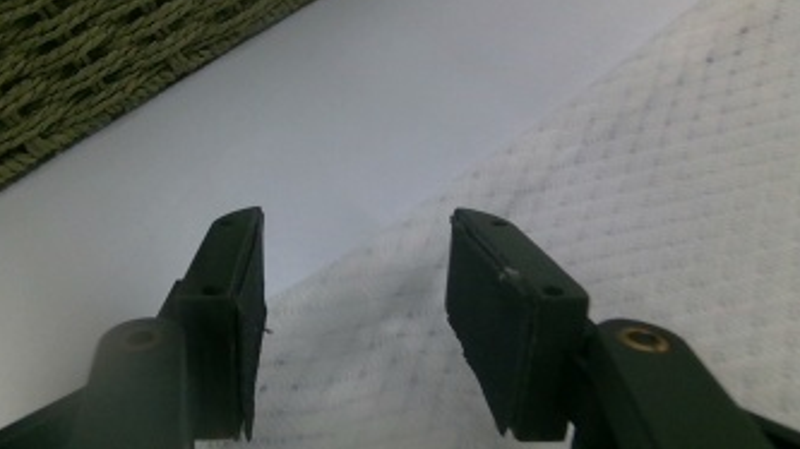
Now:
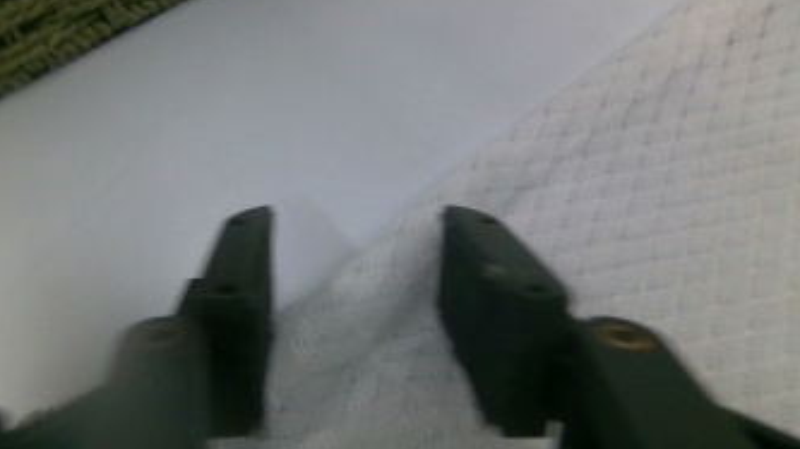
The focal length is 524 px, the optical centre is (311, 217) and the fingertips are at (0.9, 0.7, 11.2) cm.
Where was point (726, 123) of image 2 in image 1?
[705, 131]
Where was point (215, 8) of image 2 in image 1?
[261, 51]
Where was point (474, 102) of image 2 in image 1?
[481, 119]
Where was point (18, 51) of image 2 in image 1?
[102, 98]
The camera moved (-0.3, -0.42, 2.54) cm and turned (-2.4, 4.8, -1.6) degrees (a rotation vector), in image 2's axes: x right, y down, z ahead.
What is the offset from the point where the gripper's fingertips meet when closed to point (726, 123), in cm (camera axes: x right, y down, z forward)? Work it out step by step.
Same point in image 1: (705, 131)
Lens distortion: small
With the camera's turn undone = (705, 131) rotated by (2.4, -4.8, 1.6) degrees = (645, 124)
Disparity in x = 645 - 726 = -81 px
Pixels from centre = 645 - 311 = 334 px
Depth = (focal length * move right - pixels from centre * move ahead) / disparity = (524 * (-0.3) - 334 * 2.54) / (-81) = (-157.2 - 848.36) / (-81) = -1005.56 / (-81) = 12.4 cm
Right of the camera: about 10.0 cm
Down from the camera: about -2.2 cm
From the fingertips = (right, down, depth) - fingertips = (10.0, -2.2, 12.4) - (0.9, 0.7, 11.2) = (9.1, -2.9, 1.2) cm
If I closed now, would that point be between the fingertips? no
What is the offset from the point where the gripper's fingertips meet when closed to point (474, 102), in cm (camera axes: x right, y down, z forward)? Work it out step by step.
Same point in image 1: (481, 119)
Lens distortion: small
With the camera's turn undone = (481, 119) rotated by (2.4, -4.8, 1.6) degrees = (438, 103)
Disparity in x = 438 - 474 = -36 px
Pixels from centre = 438 - 311 = 127 px
Depth = (focal length * move right - pixels from centre * move ahead) / disparity = (524 * (-0.3) - 127 * 2.54) / (-36) = (-157.2 - 322.58) / (-36) = -479.78 / (-36) = 13.3 cm
Right of the camera = (x - centre x) * depth / focal length = (474 - 311) * 13.3 / 524 = 4.1 cm
Down from the camera = (y - centre y) * depth / focal length = (102 - 217) * 13.3 / 524 = -2.9 cm
From the fingertips = (right, down, depth) - fingertips = (4.1, -2.9, 13.3) - (0.9, 0.7, 11.2) = (3.2, -3.6, 2.1) cm
If I closed now, would that point be between the fingertips? no
